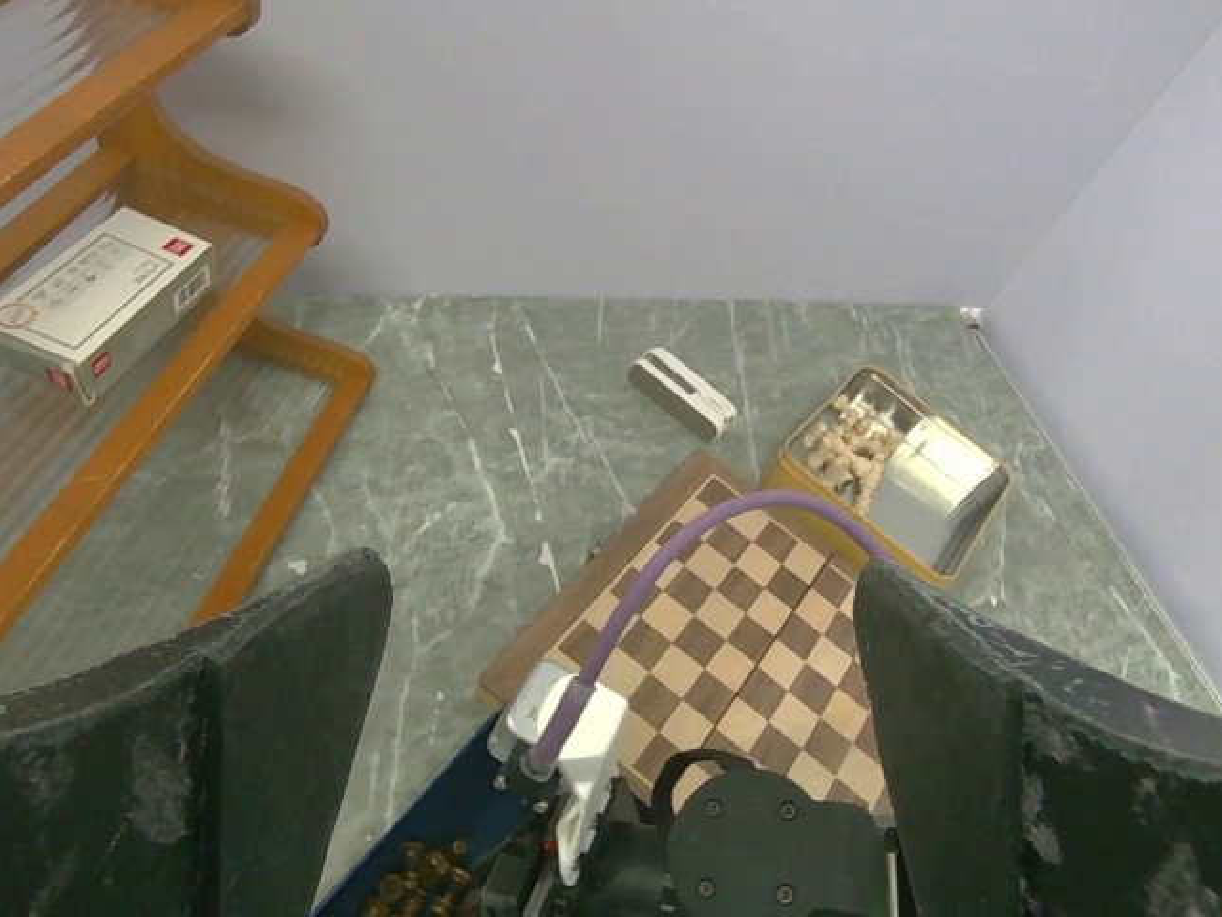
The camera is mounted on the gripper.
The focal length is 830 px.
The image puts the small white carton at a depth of 0.42 metres.
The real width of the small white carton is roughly 0.07 metres.
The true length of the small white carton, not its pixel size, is 0.11 metres.
